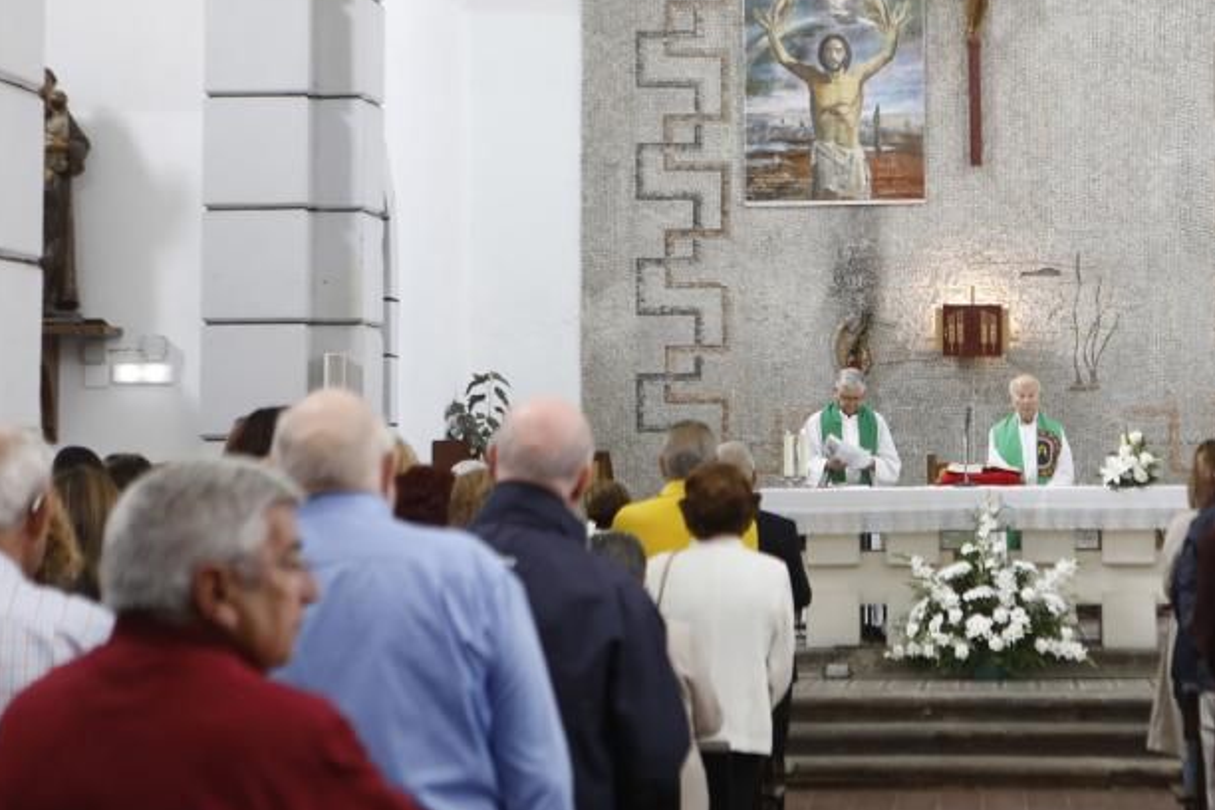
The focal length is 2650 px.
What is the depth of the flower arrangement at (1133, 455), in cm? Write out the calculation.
Opposite edges: (1132, 429), (1132, 488)
Physical size ≈ 30.6 cm
Size in pixels = 488 − 429 = 59 px
Distance = focal length × physical size ÷ size in pixels = 2650 × 30.6 ÷ 59 = 1374.4 cm
